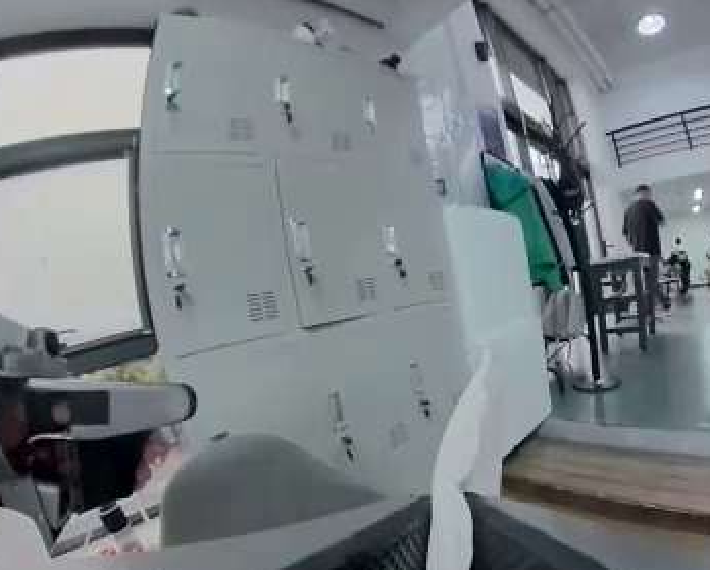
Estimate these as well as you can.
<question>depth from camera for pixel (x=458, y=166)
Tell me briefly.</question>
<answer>128.1 cm from the camera.</answer>
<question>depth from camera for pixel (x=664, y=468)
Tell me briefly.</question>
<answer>63.3 cm from the camera.</answer>
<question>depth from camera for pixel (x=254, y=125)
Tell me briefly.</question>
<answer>82.2 cm from the camera.</answer>
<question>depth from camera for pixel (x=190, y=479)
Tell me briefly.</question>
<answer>49.2 cm from the camera.</answer>
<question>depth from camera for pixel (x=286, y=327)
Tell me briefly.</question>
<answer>78.5 cm from the camera.</answer>
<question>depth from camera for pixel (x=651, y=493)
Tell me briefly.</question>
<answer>56.7 cm from the camera.</answer>
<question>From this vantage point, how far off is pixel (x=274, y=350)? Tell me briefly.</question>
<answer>76.2 cm, roughly.</answer>
